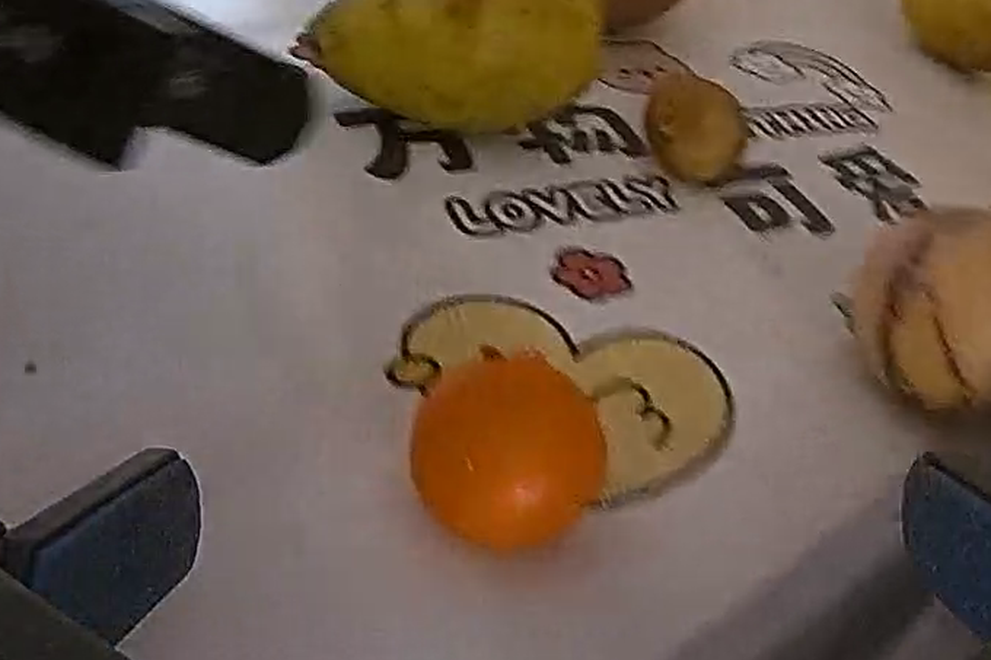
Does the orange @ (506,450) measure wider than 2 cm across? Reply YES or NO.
YES
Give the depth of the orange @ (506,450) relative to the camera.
177 mm
